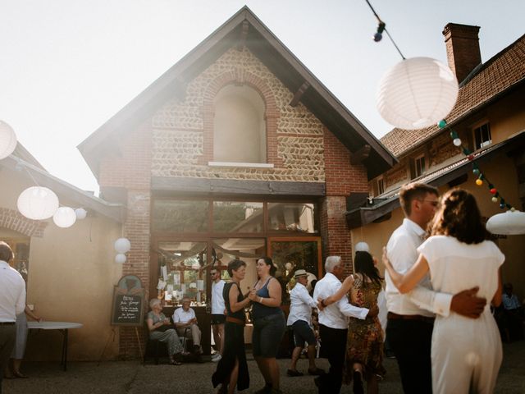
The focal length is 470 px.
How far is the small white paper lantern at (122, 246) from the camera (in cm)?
866.4
